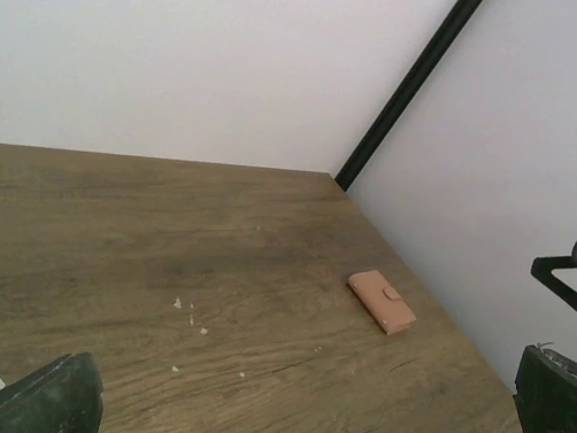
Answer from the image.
more distant: pixel (402, 358) or pixel (305, 123): Pixel (305, 123).
depth to pixel (448, 2): 82.5 centimeters.
pixel (21, 199) distance to camera: 53.8 centimeters.
pixel (339, 389) distance to camera: 54.9 centimeters.
pixel (315, 286) depth from viewpoint: 68.4 centimeters.
